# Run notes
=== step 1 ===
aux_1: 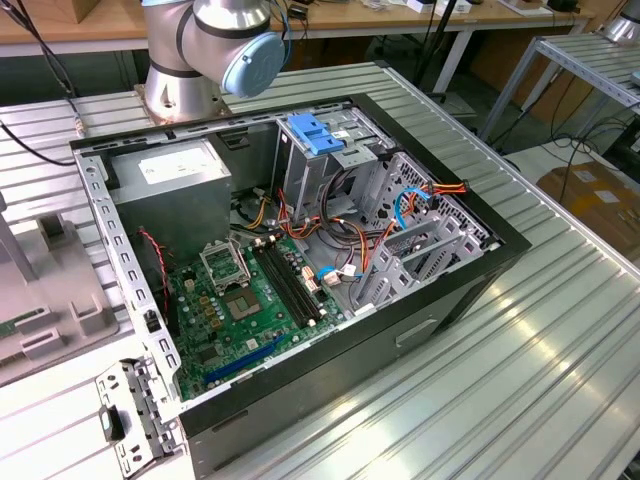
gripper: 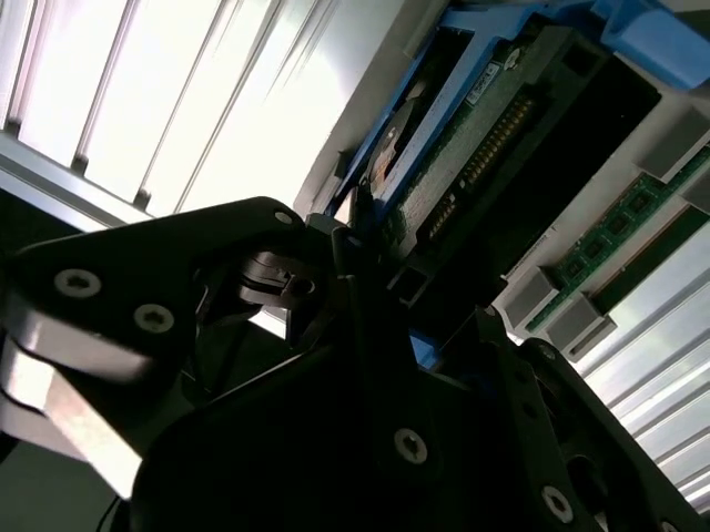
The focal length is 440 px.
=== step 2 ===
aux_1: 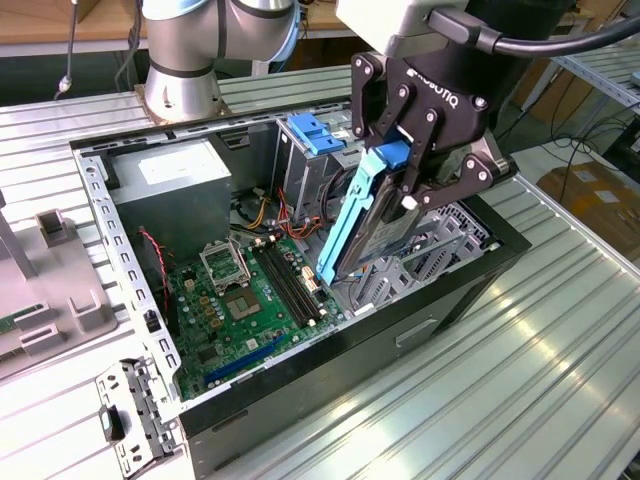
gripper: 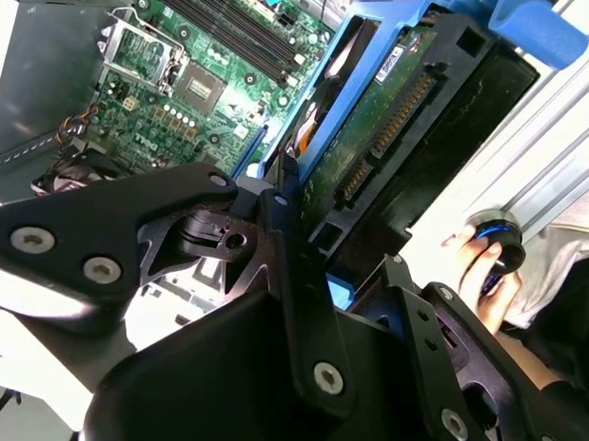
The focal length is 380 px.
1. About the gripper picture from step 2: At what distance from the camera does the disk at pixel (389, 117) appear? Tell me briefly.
0.115 m, roughly.
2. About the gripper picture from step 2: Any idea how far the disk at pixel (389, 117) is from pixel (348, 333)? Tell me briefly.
Somewhere around 0.066 m.
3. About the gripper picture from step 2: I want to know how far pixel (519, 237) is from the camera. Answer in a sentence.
Pixel (519, 237) sits about 0.430 m away.
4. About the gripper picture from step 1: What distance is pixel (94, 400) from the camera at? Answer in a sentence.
I'd say 0.065 m.
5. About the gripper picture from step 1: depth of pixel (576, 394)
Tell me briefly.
About 0.112 m.
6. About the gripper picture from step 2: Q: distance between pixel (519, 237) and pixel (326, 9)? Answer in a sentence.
I'd say 0.324 m.
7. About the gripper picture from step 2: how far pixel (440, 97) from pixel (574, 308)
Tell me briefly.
Approximately 0.808 m.
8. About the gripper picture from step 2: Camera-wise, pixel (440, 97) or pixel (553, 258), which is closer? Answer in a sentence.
Pixel (440, 97) is in front.
